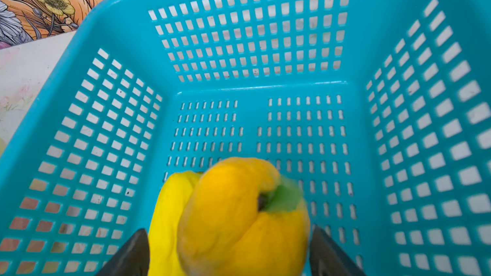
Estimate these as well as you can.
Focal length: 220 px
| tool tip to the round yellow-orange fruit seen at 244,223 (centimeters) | 1.6 |
